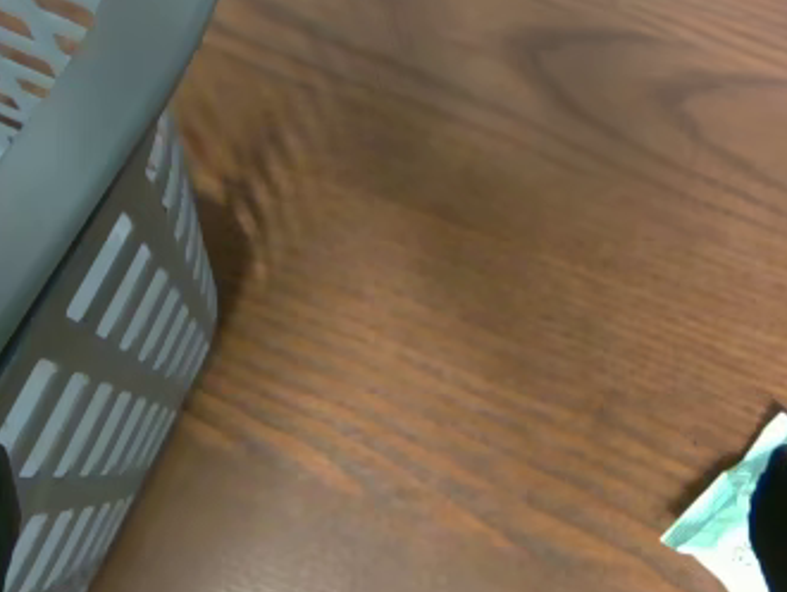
How far is the packet near (711, 531) beyond where the jaws currently end, along the gripper axis? Report lengths in meters. 0.173 metres
The packet near (711, 531) on the left side of the tool? True or false? False
Up or down relative to the camera picture to get the arm pointing at the packet near (711, 531)? Down
